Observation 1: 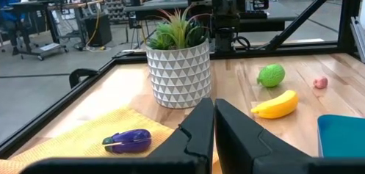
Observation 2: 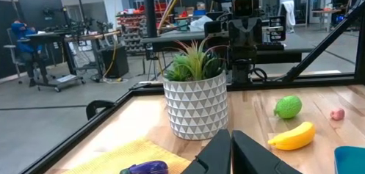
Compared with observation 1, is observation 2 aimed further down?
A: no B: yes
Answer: A: no
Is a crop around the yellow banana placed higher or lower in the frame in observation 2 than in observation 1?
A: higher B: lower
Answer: B: lower
